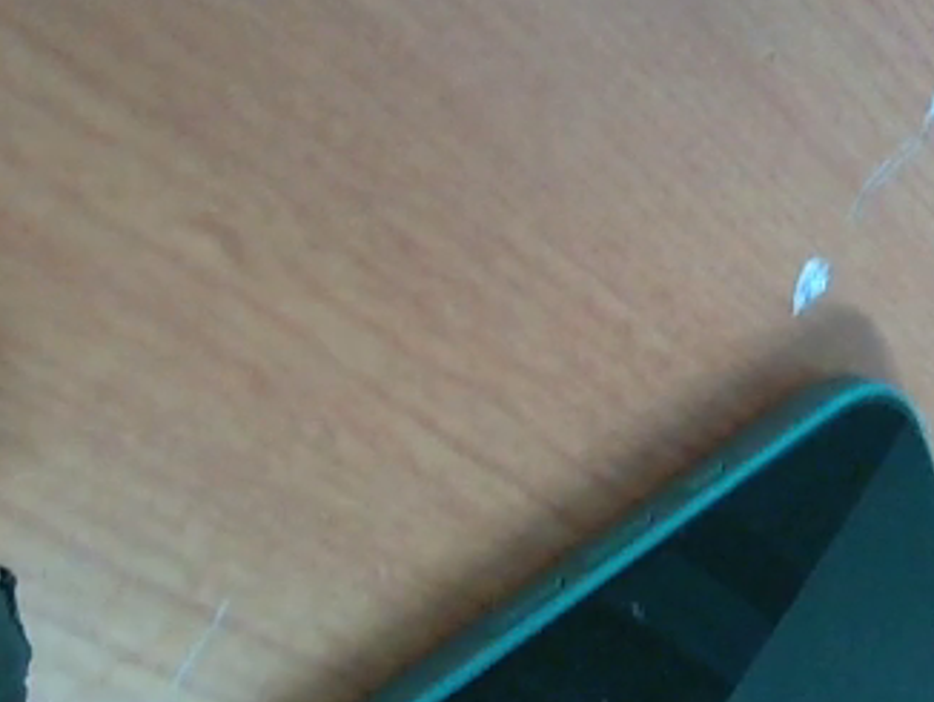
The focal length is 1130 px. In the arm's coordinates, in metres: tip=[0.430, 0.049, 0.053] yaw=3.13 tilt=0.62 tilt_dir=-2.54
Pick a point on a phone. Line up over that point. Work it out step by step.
Phone: pixel (743, 691)
Spot straight below the gripper: (370, 488)
Offset right in the picture ≈ 0.048 m
Offset up in the picture ≈ -0.033 m
Picture right, in the arm's axes = (cos(yaw), sin(yaw)) = (cos(3.13), sin(3.13)) = (-1.000, 0.012)
Picture up, in the arm's axes = (-sin(yaw), cos(yaw)) = (-0.012, -1.000)
Move = offset right × picture right + offset up × picture up = 0.048 × (-1.000, 0.012) + (-0.033) × (-0.012, -1.000) = (-0.048, 0.034) m
New position = tip + move = (0.430, 0.049) + (-0.048, 0.034) = (0.382, 0.083) m
Length of the move = √((-0.048)² + 0.034²) = 0.059 m
Lined up before the move (within 0.02 m)? 0.059 ≥ 0.02, so no
